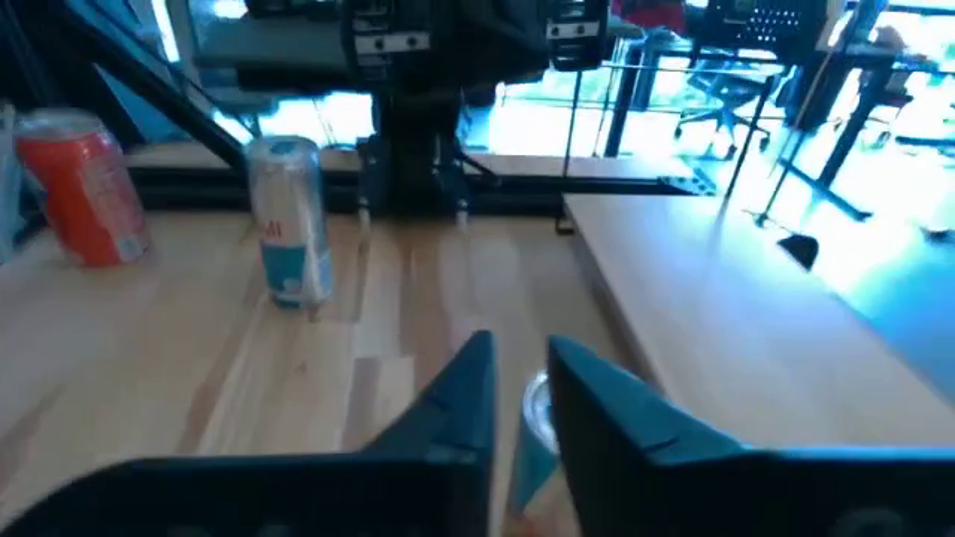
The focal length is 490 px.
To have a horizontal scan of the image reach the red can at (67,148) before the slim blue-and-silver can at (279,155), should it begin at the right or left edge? left
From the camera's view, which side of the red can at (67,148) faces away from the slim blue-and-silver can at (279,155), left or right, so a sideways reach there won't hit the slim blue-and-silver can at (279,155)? left
